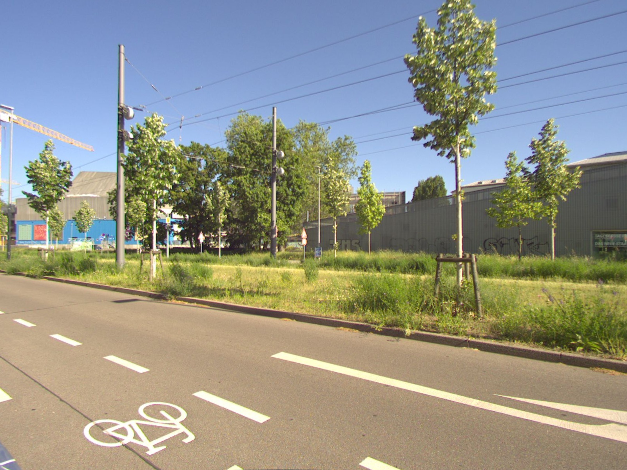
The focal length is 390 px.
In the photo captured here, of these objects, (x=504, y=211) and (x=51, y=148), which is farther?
(x=504, y=211)

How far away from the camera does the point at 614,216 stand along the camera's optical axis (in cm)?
3042

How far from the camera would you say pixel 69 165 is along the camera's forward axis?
19.5m

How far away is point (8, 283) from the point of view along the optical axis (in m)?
13.9

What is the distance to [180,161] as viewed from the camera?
13.3 m

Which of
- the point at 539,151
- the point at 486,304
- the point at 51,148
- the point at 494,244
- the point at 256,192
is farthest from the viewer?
the point at 256,192

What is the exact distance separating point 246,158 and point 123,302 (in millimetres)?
40891

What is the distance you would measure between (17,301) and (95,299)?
1862 mm

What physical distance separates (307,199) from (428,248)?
22.3 metres

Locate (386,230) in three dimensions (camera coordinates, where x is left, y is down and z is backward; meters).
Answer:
(-7.78, -0.50, -42.52)

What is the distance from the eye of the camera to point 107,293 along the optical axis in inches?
432

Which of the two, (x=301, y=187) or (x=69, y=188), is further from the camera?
(x=301, y=187)

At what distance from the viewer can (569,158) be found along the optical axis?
604 inches

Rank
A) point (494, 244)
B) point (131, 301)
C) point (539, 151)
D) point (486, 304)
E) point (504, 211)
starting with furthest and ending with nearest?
point (494, 244), point (504, 211), point (539, 151), point (131, 301), point (486, 304)

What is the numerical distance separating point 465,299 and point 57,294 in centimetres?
1069

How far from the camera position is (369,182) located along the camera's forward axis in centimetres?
3680

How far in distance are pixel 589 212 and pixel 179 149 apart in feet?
103

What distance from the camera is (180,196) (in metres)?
50.7

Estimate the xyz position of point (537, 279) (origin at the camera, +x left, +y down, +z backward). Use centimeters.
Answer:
(-757, 147, -1387)

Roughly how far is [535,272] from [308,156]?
4276cm

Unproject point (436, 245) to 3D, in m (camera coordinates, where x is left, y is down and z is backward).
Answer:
(-11.92, 0.99, -39.06)

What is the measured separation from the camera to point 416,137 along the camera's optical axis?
7183 mm

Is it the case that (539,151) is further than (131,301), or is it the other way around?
(539,151)
